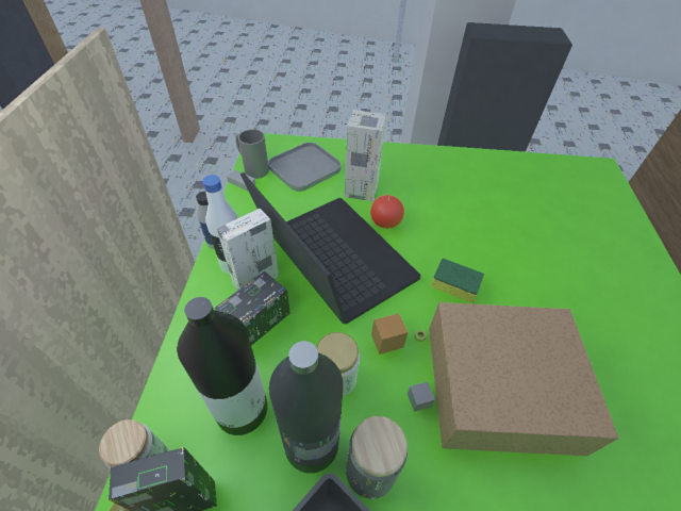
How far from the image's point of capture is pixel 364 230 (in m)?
0.959

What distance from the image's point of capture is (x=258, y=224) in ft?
2.431

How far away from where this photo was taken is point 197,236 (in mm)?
2111

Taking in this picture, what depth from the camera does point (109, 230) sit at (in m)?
1.125

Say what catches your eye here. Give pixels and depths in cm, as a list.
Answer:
- mug (253, 152): 102.5 cm
- laptop (343, 252): 91.2 cm
- sponge (457, 280): 84.2 cm
- tray (304, 166): 112.1 cm

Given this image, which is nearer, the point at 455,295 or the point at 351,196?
the point at 455,295

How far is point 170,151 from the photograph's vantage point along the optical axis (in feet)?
8.418

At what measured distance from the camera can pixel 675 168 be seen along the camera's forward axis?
6.847 feet

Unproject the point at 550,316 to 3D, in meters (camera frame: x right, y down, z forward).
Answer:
(0.368, 0.107, 0.722)

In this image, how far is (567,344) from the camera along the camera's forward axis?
68.7cm

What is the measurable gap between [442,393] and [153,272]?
1088mm

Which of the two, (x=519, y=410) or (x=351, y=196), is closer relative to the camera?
(x=519, y=410)

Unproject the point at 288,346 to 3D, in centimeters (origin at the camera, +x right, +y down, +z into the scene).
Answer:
(-9.7, 17.1, 77.5)

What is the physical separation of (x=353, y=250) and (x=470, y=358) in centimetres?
35.7

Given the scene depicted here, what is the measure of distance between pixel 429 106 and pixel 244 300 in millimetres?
1470

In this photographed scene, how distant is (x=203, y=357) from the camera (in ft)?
1.585

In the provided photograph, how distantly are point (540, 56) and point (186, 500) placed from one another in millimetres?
1588

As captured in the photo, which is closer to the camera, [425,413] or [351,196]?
[425,413]
